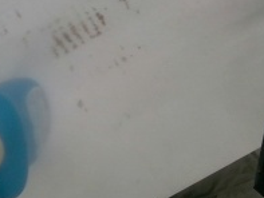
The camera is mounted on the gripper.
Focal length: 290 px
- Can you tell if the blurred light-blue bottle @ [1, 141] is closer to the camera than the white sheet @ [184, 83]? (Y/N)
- Y.
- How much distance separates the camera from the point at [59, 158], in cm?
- 35.1 cm.
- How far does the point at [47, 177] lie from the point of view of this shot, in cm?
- 35.1 cm.
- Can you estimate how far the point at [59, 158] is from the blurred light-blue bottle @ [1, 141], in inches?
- 7.1 in.
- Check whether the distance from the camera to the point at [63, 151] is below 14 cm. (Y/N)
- N.
